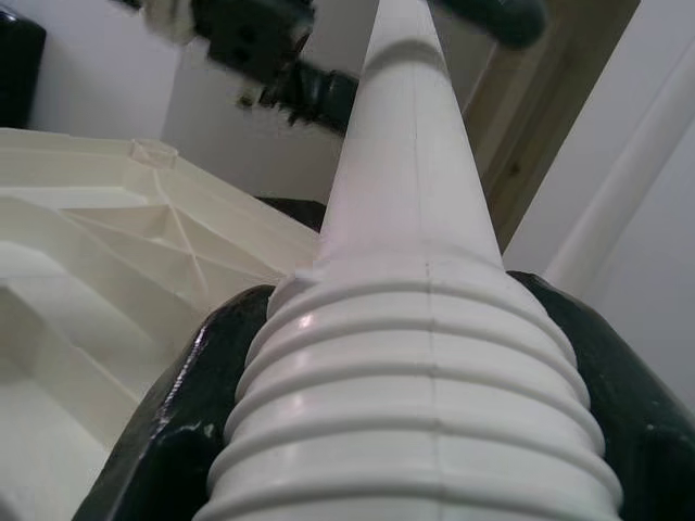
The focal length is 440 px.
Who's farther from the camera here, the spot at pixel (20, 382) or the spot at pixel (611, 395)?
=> the spot at pixel (20, 382)
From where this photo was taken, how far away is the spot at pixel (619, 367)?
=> 6.4cm
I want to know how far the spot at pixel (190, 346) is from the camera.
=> 6.7cm
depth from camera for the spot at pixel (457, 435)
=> 5.6cm
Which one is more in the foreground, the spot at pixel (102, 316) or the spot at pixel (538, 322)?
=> the spot at pixel (538, 322)
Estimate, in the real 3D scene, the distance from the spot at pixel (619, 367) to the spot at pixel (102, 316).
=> 31.3cm
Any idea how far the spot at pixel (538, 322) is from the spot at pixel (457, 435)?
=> 1.9cm
